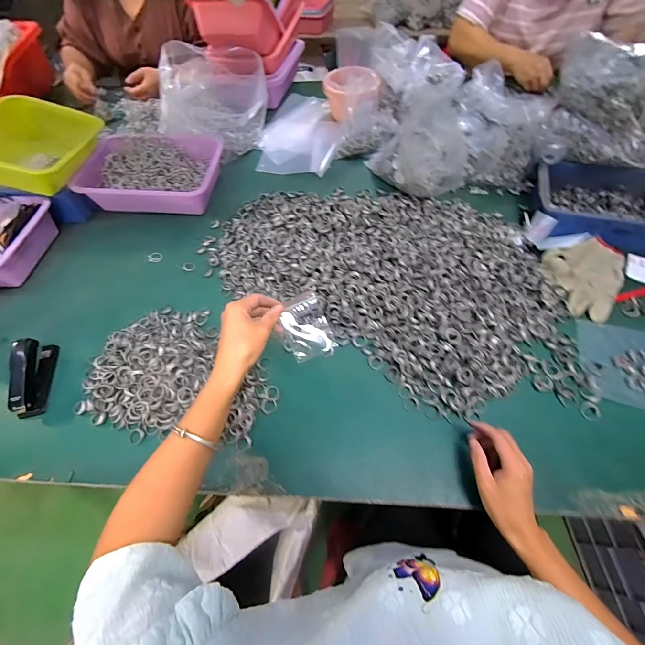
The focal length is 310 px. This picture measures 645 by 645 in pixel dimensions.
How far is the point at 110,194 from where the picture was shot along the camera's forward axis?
2.268 feet

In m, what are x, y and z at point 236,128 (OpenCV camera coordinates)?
(-0.235, -0.529, 0.854)

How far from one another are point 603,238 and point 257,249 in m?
0.679

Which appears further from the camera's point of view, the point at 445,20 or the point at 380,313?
the point at 445,20

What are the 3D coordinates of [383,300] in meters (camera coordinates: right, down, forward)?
(0.106, -0.038, 0.546)

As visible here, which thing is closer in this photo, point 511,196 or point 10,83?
point 511,196

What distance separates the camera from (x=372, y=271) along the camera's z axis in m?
0.583

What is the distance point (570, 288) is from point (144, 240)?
0.872 metres

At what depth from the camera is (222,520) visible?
47.4cm

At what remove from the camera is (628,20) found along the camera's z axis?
0.919m

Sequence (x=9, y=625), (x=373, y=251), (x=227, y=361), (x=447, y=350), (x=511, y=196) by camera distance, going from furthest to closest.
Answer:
(x=9, y=625) → (x=511, y=196) → (x=373, y=251) → (x=447, y=350) → (x=227, y=361)

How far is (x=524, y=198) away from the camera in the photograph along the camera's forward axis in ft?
2.400

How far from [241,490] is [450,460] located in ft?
0.968

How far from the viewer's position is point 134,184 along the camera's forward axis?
0.696m

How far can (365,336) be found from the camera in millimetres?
540

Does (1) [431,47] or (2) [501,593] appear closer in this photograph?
(2) [501,593]

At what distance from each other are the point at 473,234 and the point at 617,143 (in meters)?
0.361

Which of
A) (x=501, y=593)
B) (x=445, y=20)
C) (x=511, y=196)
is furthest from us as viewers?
(x=445, y=20)

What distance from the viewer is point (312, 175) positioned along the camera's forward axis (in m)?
0.818

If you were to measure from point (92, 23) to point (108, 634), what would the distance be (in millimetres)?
1553

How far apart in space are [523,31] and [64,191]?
134.7cm

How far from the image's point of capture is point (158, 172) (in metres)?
0.724

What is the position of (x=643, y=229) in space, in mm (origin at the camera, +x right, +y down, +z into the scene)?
(604, -175, 590)
